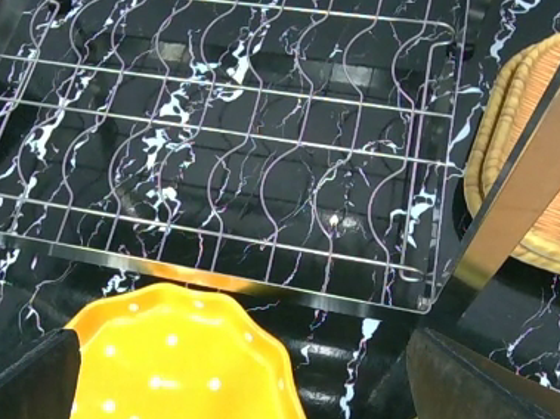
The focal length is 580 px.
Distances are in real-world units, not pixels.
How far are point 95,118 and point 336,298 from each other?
0.286m

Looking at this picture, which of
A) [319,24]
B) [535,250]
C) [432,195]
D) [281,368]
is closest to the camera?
[281,368]

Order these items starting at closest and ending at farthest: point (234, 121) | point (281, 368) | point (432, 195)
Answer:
1. point (281, 368)
2. point (432, 195)
3. point (234, 121)

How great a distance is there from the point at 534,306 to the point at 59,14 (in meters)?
0.492

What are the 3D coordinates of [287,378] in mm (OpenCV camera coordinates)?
(5, 105, 353)

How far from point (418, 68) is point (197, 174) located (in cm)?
20.8

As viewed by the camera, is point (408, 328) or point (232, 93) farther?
point (232, 93)

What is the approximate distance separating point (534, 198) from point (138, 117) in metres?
0.364

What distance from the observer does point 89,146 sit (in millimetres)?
493

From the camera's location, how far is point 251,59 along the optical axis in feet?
1.722

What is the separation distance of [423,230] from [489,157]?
7.0 centimetres

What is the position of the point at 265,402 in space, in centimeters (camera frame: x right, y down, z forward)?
(-0.9, 12.2, 35.8)

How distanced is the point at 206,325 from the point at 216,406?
0.055 meters

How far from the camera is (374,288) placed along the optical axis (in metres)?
0.423

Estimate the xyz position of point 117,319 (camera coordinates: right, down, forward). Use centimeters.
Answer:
(-11.4, 7.7, 39.5)

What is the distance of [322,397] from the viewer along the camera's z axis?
1.278 feet

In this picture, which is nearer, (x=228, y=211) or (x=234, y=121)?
(x=228, y=211)

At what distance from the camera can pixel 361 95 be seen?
0.499 metres

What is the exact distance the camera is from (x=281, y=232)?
448 mm

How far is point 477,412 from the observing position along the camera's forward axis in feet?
0.340

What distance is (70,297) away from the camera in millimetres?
432

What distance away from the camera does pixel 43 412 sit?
119mm

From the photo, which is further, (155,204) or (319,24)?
(319,24)
